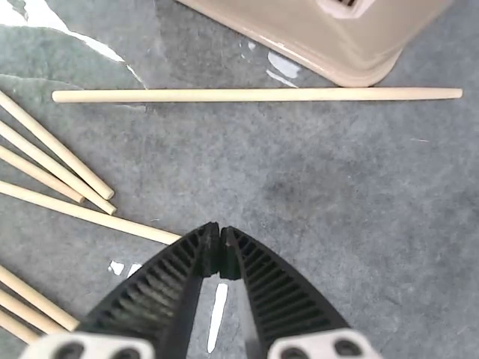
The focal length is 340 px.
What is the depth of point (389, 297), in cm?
16.0
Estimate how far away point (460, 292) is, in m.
0.156
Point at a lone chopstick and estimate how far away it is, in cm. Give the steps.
Position in the image: (254, 94)
Edges: (52, 97), (462, 93)
Apparent size = sqrt((462 - 52)^2 + (97 - 93)^2) = 410 px
Physical size: about 19.9 cm
Depth = focal length * physical size / apparent size = 340 * 19.9 / 410 = 16.5 cm
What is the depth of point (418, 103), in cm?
15.8
